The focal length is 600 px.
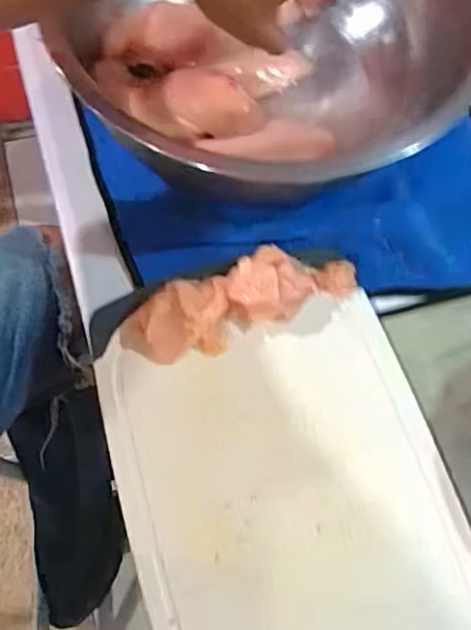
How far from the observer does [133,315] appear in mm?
475

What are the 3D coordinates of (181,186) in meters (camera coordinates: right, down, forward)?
(-0.047, -0.111, 0.512)

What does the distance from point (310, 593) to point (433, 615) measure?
0.272 ft

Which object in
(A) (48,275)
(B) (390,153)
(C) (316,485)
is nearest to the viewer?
(B) (390,153)

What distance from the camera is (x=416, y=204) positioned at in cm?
54.6

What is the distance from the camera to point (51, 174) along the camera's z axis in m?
0.544

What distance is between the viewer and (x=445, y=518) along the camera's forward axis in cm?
45.3

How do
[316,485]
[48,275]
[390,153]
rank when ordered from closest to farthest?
[390,153]
[316,485]
[48,275]

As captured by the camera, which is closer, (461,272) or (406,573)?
(406,573)

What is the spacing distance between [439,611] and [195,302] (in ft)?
0.889

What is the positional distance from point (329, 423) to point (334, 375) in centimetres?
3.8

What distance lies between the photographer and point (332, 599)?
433 mm

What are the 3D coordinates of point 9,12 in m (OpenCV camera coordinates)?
(-0.139, -0.186, 0.352)

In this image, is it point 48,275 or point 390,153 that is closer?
point 390,153

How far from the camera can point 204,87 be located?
0.523m

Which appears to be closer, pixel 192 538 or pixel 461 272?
pixel 192 538

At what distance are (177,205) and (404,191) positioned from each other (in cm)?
20.3

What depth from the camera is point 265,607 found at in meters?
0.435

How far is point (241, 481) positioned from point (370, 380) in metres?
0.128

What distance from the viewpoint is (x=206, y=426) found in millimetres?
471

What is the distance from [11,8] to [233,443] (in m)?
0.336

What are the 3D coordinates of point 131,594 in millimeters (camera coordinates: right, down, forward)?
(-153, 404, 888)

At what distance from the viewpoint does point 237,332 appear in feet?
1.583
